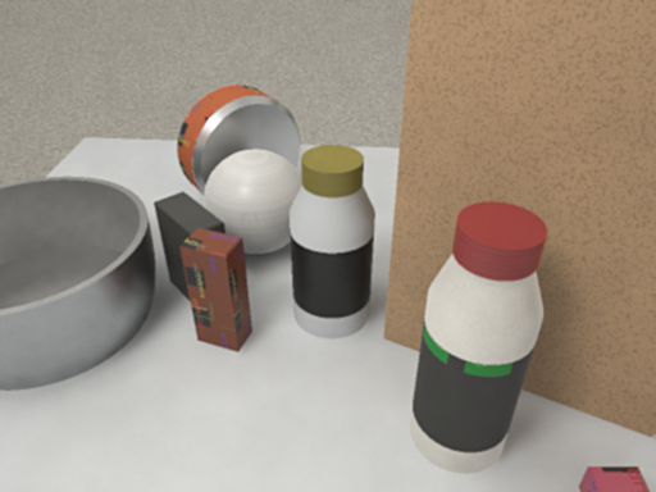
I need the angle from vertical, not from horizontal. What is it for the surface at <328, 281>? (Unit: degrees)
0
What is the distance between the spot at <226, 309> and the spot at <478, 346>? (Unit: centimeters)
13
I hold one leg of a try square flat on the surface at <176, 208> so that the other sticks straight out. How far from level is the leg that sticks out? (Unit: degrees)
89
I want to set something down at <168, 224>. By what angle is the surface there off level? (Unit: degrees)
89
